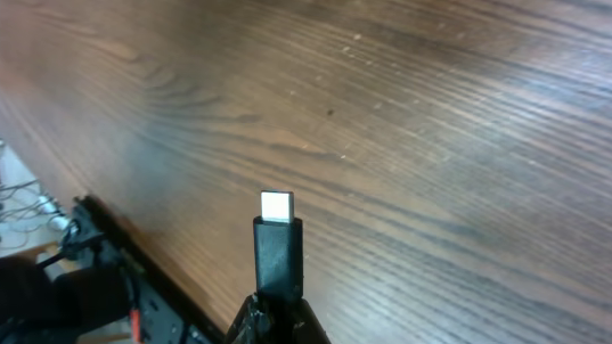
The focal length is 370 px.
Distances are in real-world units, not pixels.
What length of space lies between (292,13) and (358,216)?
0.159 meters

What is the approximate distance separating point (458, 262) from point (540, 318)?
1.91 inches

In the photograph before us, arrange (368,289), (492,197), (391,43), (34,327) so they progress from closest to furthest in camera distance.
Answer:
(492,197) < (391,43) < (368,289) < (34,327)

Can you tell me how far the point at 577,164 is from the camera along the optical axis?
19.1 cm

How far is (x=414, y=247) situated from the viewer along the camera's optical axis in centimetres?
24.0

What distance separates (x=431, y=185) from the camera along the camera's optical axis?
0.231 m

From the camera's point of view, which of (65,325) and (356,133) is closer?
(356,133)

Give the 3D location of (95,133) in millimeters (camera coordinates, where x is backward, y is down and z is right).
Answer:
(-458, -49, -270)

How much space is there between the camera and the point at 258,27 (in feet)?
0.975

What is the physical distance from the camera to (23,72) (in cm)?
57.6

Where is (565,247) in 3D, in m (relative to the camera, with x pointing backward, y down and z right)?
(-0.196, 0.039, 0.134)

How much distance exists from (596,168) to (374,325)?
6.37 inches

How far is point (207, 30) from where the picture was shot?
330 mm

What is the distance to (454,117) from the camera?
221 millimetres

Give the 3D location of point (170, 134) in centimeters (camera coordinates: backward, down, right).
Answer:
(-37.2, -3.8, -13.9)

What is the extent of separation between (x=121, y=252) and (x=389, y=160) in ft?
1.027

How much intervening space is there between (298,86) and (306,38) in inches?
1.36

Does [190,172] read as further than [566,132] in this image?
Yes

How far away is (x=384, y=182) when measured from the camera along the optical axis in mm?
248

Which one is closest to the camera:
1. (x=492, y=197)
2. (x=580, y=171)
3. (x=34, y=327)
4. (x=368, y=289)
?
(x=580, y=171)

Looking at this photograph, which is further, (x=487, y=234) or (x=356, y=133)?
(x=356, y=133)

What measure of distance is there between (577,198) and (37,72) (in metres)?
0.673

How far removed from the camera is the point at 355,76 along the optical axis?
254 millimetres
